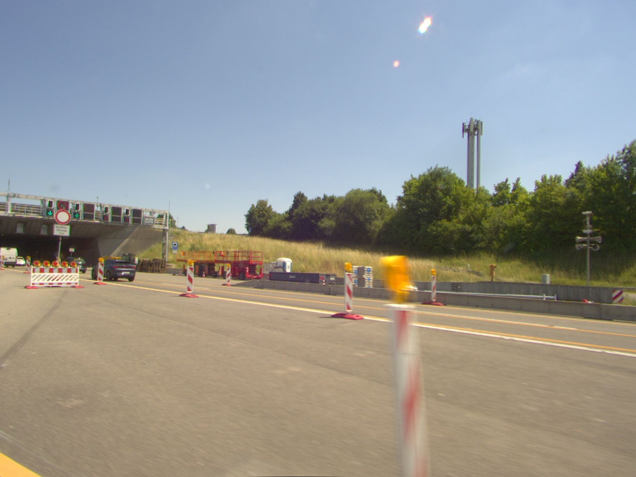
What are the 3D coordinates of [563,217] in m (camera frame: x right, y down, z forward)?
(24.61, -2.00, 40.89)

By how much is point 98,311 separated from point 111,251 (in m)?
69.9

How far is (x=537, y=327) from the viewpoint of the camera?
11.6 metres

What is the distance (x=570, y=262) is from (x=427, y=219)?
16.6m

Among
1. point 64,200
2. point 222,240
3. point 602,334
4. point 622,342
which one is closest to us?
point 622,342

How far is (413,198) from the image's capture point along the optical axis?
5306cm

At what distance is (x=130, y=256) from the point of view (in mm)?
58946

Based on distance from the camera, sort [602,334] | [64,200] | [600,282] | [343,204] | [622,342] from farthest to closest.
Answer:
1. [343,204]
2. [64,200]
3. [600,282]
4. [602,334]
5. [622,342]

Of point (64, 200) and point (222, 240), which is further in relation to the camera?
point (222, 240)

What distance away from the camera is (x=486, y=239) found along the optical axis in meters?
45.5

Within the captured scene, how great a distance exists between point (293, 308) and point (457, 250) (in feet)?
124

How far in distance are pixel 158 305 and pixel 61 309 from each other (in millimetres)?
2900

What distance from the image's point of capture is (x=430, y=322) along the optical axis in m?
11.2

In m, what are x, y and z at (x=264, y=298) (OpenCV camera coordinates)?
(-2.40, 2.61, 17.39)

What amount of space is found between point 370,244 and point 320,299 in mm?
43039

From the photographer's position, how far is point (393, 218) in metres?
57.9

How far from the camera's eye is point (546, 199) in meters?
43.7

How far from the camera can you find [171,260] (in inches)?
2376

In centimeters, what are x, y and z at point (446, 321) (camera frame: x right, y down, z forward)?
(379, 237, 1177)

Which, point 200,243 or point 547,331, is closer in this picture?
point 547,331

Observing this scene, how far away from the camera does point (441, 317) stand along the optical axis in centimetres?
1314

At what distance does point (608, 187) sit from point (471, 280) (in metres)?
17.7
